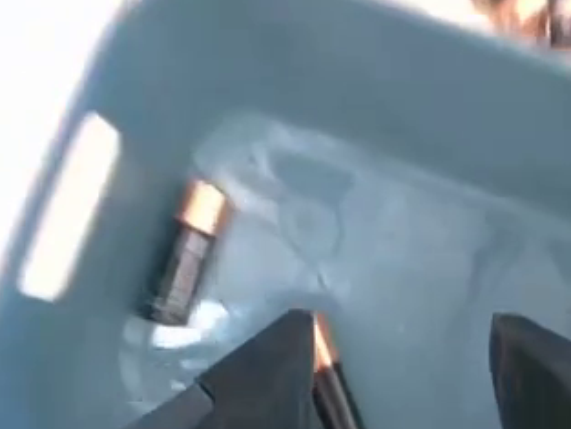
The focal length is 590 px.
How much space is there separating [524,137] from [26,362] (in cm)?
16.1

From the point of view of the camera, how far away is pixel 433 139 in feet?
0.690

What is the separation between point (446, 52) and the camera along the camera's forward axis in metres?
0.165

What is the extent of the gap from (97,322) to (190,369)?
37 mm

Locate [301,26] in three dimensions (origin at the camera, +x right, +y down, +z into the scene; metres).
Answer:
(0.005, -0.055, 0.177)

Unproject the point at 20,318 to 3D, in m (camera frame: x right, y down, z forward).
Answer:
(-0.064, 0.026, 0.150)

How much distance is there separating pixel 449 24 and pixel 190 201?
10.6 cm

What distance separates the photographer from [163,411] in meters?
0.069

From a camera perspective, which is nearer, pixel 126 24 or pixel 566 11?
pixel 126 24

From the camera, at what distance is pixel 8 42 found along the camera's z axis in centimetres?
23.9

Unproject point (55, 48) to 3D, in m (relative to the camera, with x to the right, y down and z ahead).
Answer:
(-0.087, -0.063, 0.239)

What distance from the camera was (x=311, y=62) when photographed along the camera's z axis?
7.62 inches

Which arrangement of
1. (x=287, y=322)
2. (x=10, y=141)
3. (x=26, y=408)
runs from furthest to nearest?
(x=10, y=141) > (x=26, y=408) > (x=287, y=322)

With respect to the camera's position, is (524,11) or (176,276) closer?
(176,276)

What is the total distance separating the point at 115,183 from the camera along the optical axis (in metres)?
0.179

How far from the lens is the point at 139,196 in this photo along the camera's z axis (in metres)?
0.200

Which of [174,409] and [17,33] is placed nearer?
[174,409]

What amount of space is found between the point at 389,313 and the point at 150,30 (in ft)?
0.406

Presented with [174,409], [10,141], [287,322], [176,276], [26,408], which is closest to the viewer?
[174,409]

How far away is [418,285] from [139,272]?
100mm

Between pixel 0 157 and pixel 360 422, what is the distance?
0.533 feet

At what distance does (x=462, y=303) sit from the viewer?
0.708ft

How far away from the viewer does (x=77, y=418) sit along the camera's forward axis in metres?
0.177
